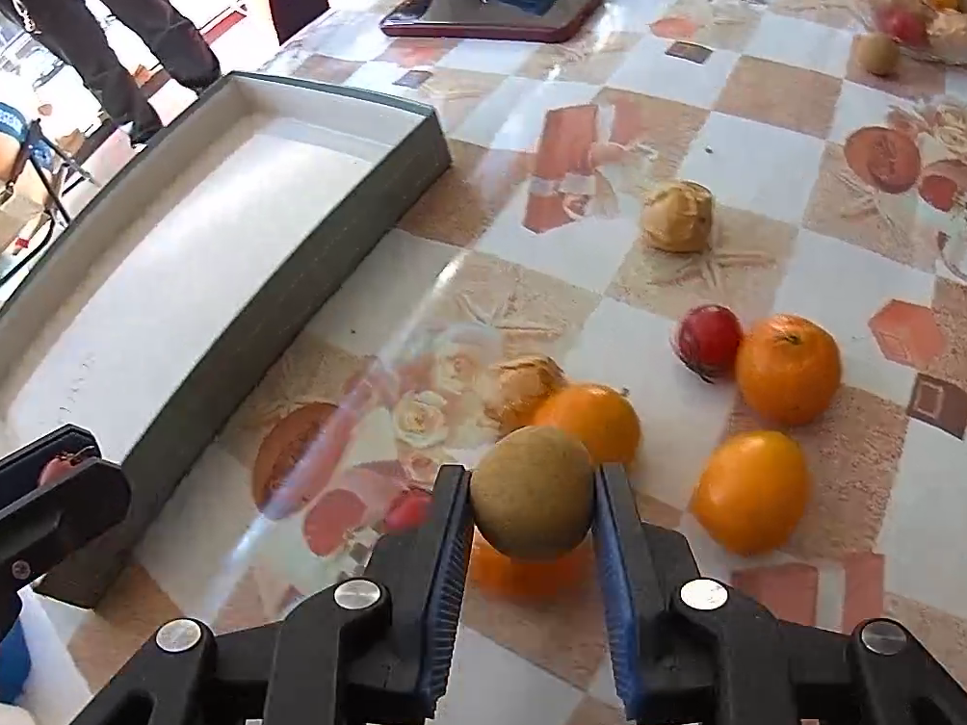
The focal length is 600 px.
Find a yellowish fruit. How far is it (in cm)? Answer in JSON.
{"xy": [534, 477], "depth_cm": 11.0}
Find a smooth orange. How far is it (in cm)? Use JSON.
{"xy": [598, 416], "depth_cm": 17.2}
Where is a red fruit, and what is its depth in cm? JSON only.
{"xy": [710, 333], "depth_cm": 19.2}
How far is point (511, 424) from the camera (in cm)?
19.3
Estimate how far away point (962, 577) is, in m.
0.143
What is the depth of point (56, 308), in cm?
29.7
